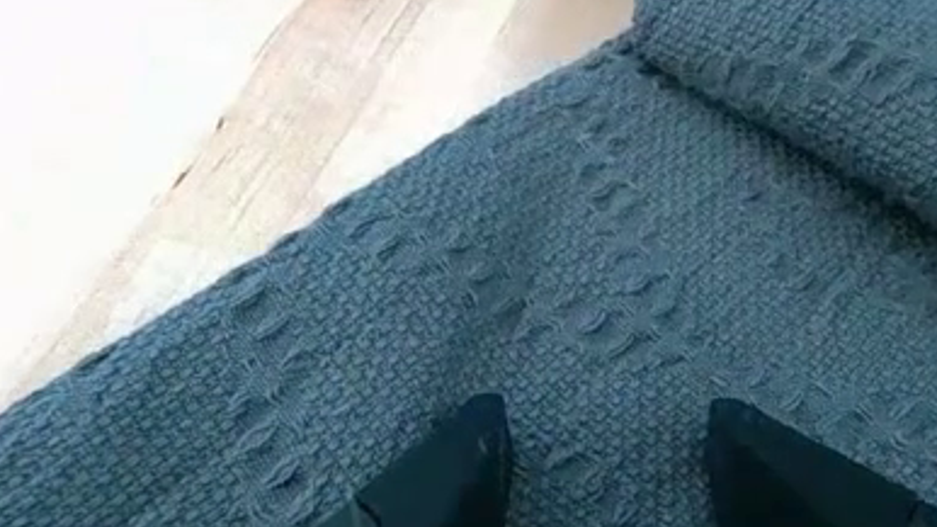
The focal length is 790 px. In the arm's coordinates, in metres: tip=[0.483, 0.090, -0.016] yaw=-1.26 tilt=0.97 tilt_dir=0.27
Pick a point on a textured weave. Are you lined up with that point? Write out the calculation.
Textured weave: at (858, 210)
Going straight down, the gripper lands at: (612, 456)
Gap right in the picture ≈ 0.048 m
Gap up in the picture ≈ 0.051 m
Picture right, in the arm's axes = (cos(yaw), sin(yaw)) = (cos(-1.26), sin(-1.26)) = (0.306, -0.952)
Picture up, in the arm's axes = (-sin(yaw), cos(yaw)) = (0.952, 0.306)
Move = gap right × picture right + gap up × picture up = 0.048 × (0.306, -0.952) + 0.051 × (0.952, 0.306) = (0.063, -0.030) m
New position = tip + move = (0.483, 0.090) + (0.063, -0.030) = (0.546, 0.060) m
Distance to move = √(0.063² + (-0.030)²) = 0.070 m
Lined up (within 0.02 m)? 0.070 ≥ 0.02, so no
